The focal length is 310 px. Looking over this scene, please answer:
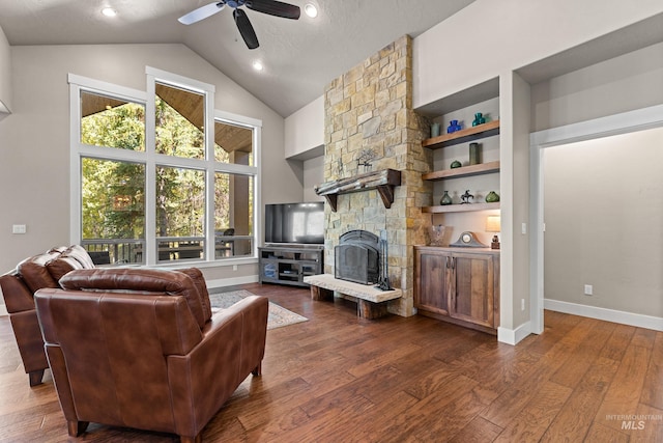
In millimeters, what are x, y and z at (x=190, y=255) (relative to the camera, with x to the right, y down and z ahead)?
(-2691, 651, 5891)

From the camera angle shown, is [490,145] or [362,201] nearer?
[490,145]

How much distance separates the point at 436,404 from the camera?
2107 millimetres

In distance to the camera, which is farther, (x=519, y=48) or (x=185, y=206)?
(x=185, y=206)

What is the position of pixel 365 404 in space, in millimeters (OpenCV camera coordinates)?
(230, 1244, 2111)

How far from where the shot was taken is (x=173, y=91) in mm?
5719

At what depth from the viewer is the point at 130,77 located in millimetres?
5152

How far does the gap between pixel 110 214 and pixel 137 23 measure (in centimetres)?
299

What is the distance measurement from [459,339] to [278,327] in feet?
6.64

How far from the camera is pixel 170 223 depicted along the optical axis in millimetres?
5660

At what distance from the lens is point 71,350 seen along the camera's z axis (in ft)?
5.32

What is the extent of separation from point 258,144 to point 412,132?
3691 millimetres

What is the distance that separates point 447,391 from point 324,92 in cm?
489

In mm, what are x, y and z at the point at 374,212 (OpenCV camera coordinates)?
(623, -135, 4488)

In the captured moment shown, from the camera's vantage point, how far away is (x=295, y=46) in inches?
190

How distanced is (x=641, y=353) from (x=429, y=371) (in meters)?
2.09

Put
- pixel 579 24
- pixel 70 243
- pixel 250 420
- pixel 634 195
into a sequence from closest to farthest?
1. pixel 250 420
2. pixel 579 24
3. pixel 634 195
4. pixel 70 243

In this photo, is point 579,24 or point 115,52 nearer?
point 579,24

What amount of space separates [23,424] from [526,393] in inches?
131

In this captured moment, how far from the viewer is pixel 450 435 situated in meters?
1.80

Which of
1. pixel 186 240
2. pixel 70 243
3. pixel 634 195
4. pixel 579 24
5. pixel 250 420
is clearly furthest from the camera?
pixel 186 240

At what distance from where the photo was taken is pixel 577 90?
10.6 feet

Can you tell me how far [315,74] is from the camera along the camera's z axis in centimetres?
532
